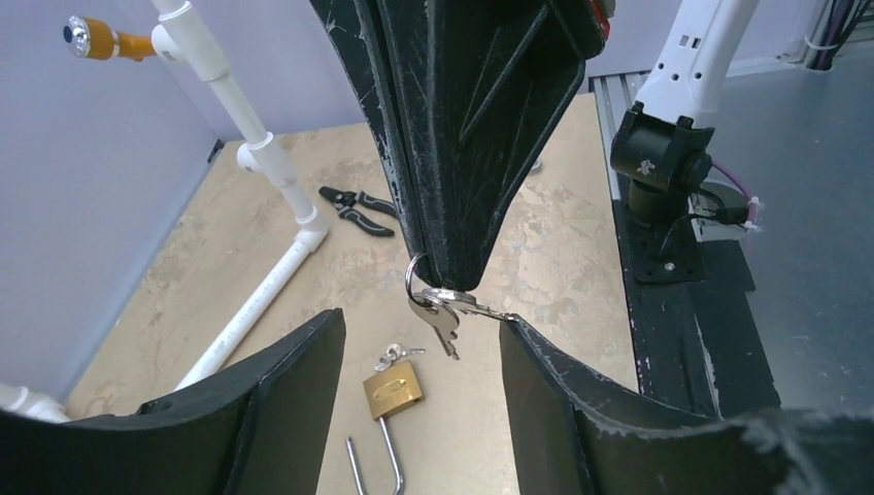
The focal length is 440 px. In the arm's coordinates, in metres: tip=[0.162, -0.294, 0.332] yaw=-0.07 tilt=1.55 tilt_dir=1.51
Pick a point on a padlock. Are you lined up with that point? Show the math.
Padlock: pixel (393, 389)
Where the gripper would land if it went straight down: below the image
Gap right in the image ~ -0.123 m
Gap up in the image ~ 0.115 m
Image right, in the arm's axes = (cos(yaw), sin(yaw)) = (cos(-0.07), sin(-0.07)) = (0.998, -0.070)
Image up, in the arm's axes = (-sin(yaw), cos(yaw)) = (0.070, 0.998)
Move = gap right * image right + gap up * image up = -0.123 * (0.998, -0.070) + 0.115 * (0.070, 0.998) = (-0.115, 0.123) m
Goal = tip + move = (0.162, -0.294) + (-0.115, 0.123) = (0.047, -0.171) m
Length of the move = sqrt((-0.115)**2 + 0.123**2) = 0.168 m
Lined up (within 0.02 m)? 0.168 >= 0.02, so no
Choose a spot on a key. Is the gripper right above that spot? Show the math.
Key: pixel (429, 308)
Where the gripper would land if it went straight down: below the image
Gap right in the image ~ 0.012 m
Gap up in the image ~ -0.014 m, after correcting for the viewing angle (in raw pixels, the point is above the landing spot)
Image right, in the arm's axes = (cos(yaw), sin(yaw)) = (cos(-0.07), sin(-0.07)) = (0.998, -0.070)
Image up, in the arm's axes = (-sin(yaw), cos(yaw)) = (0.070, 0.998)
Move = gap right * image right + gap up * image up = 0.012 * (0.998, -0.070) + (-0.014) * (0.070, 0.998) = (0.011, -0.015) m
Goal = tip + move = (0.162, -0.294) + (0.011, -0.015) = (0.173, -0.309) m
Length of the move = sqrt(0.011**2 + (-0.015)**2) = 0.019 m
Lined up (within 0.02 m)? 0.019 < 0.02, so yes
